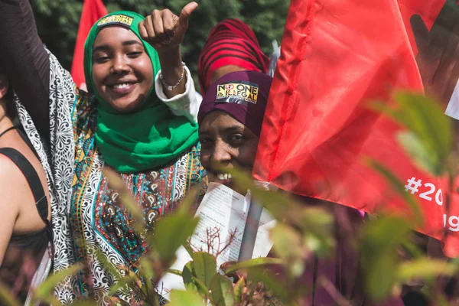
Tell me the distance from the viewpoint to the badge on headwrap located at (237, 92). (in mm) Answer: I'd estimate 1843 mm.
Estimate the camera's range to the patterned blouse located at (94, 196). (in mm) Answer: It's about 2104 mm away.
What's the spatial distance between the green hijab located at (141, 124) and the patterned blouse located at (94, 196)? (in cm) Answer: Best guess: 21.7 cm.
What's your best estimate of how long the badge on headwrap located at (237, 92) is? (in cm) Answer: It measures roughly 8.6 cm.
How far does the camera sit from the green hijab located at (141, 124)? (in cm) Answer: I'd estimate 218.4 cm.
